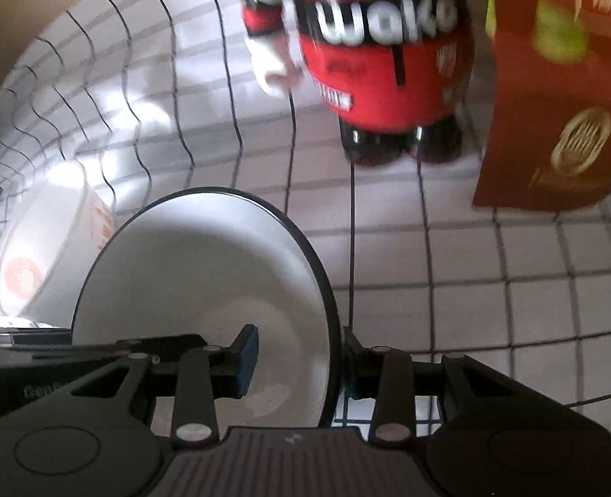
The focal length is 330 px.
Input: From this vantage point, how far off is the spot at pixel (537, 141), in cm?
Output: 12.8
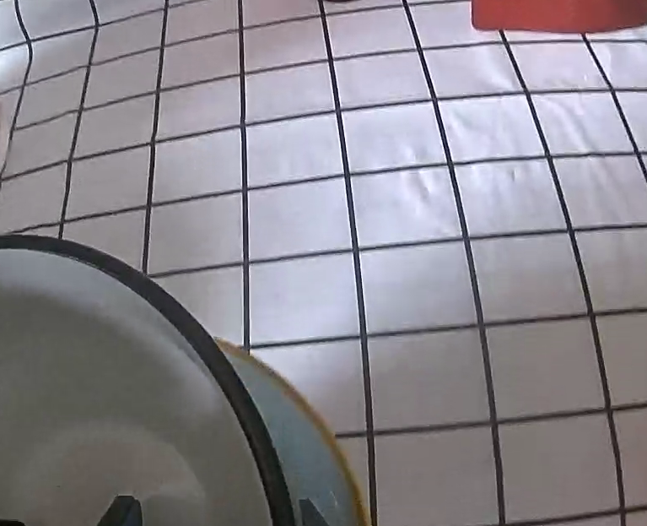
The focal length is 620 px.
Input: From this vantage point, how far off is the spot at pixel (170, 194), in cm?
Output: 29.8
